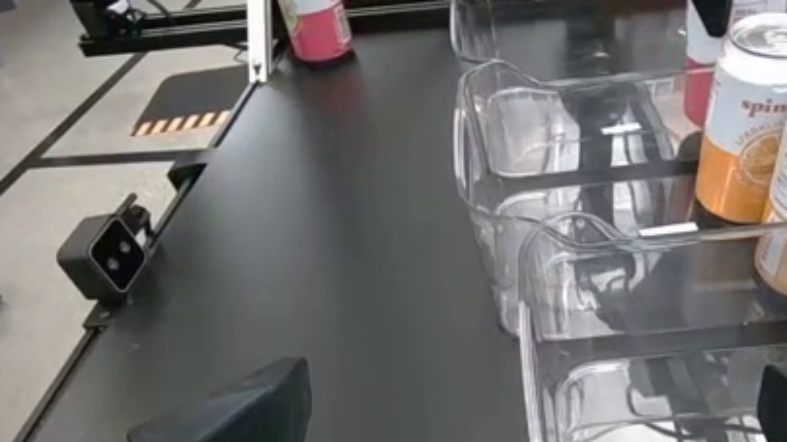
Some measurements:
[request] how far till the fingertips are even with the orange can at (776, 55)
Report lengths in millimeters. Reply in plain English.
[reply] The along-axis distance from the fingertips to the orange can at (776, 55) works out to 273 millimeters.
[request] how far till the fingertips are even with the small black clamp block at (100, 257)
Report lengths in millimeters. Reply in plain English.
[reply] The along-axis distance from the fingertips to the small black clamp block at (100, 257) works out to 310 millimeters.
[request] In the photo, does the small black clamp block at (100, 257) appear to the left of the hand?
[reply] Yes
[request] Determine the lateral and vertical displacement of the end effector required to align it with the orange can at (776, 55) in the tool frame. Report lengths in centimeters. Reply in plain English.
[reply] To line the gripper up with the orange can at (776, 55) in its own frame, it should move 15.4 centimeters to the right and 4.5 centimeters up.
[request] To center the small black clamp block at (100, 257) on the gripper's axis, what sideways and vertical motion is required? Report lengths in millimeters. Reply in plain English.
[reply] The alignment correction needed for the small black clamp block at (100, 257) in the gripper frame is 269 millimeters to the left and 87 millimeters down.
